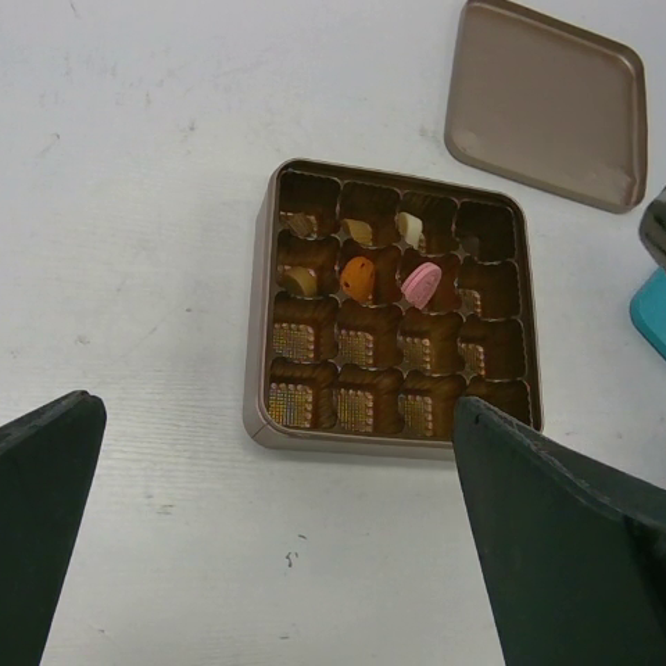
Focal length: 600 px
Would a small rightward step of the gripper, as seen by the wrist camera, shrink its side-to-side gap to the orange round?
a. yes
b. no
a
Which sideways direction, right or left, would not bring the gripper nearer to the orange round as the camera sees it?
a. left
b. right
a
